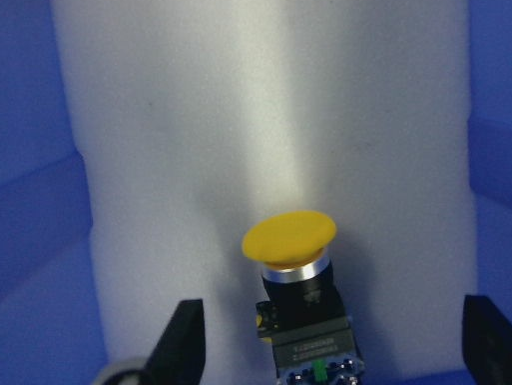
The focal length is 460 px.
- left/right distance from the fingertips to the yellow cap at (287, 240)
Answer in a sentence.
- The horizontal offset in the image from the tool tip to the yellow cap at (287, 240) is 1.6 centimeters left.
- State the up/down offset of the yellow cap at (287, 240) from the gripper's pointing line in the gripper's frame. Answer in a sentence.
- In the wrist view, the vertical jog that puts the tool tip in line with the yellow cap at (287, 240) is 1.8 centimeters up.
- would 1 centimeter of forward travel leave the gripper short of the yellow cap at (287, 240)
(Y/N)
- Y.
